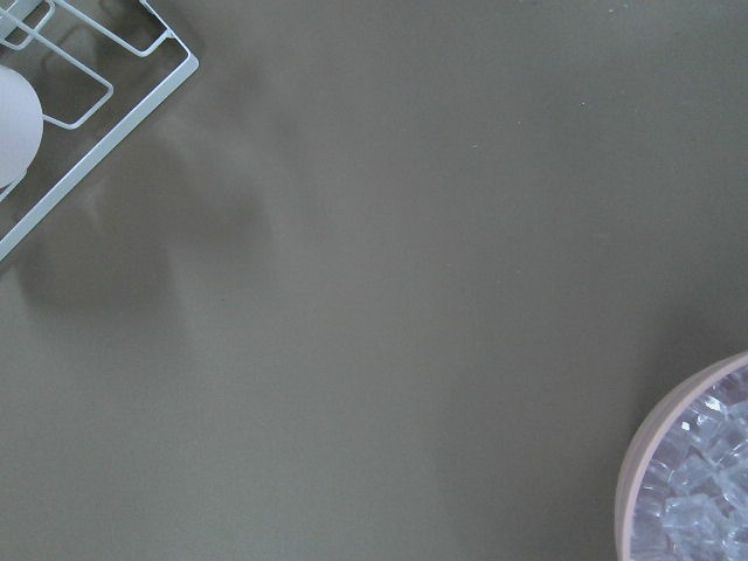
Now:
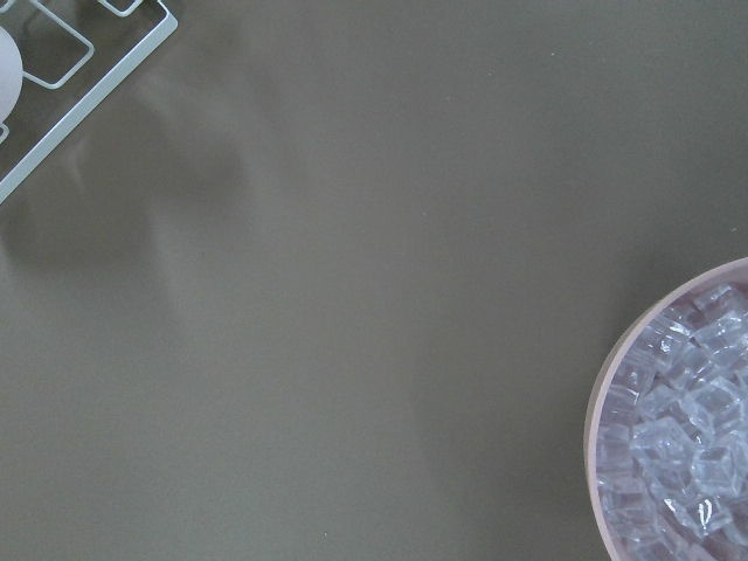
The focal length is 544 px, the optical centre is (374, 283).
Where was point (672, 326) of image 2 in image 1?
[708, 401]
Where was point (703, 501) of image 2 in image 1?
out of view
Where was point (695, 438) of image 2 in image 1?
[729, 514]
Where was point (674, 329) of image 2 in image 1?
[710, 404]
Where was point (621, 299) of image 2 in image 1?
[650, 358]
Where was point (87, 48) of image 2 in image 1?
[105, 88]
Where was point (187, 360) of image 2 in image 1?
[205, 408]
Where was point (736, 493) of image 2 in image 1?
out of view
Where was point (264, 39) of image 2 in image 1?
[287, 81]
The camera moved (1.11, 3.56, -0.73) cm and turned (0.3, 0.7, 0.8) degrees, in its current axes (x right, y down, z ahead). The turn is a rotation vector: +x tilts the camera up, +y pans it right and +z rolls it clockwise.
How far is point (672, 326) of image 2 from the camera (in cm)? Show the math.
Same point in image 1: (708, 401)
Lens distortion: small
Corrected for the turn = (708, 401) rotated by (-0.3, -0.7, -0.8) degrees = (701, 398)
Disparity in y = 398 - 326 = 72 px
Pixels from centre = 398 - 283 = 115 px
Depth = (focal length × move down - pixels from centre × move ahead) / disparity = (544 × 3.56 - 115 × (-0.73)) / 72 = (1936.64 - (-83.95)) / 72 = 2020.59 / 72 = 28.1 cm
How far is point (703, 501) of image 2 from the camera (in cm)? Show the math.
Same point in image 1: out of view, so can't triangulate
Estimated depth ≈ 27.9 cm
